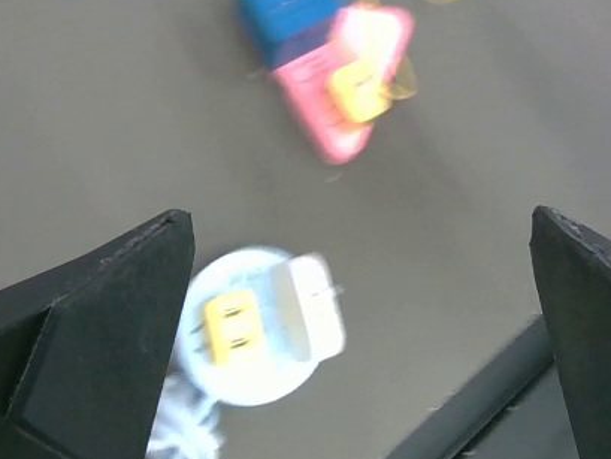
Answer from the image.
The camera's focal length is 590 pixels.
In reality, the larger of the yellow plug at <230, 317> and the blue cube at <290, 5> is the blue cube.
In this shot, the vertical image direction of the blue cube at <290, 5> with respect to the yellow plug is up.
